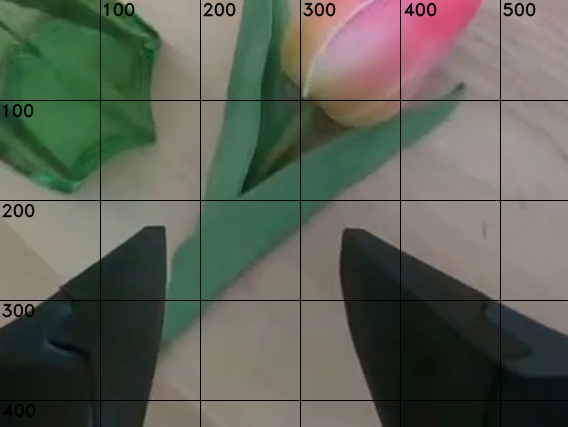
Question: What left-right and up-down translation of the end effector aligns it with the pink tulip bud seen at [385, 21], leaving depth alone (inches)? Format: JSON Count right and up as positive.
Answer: {"right_in": 1.0, "up_in": 1.7}

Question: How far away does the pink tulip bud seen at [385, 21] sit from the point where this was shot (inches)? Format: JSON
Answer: {"result_in": 4.2}

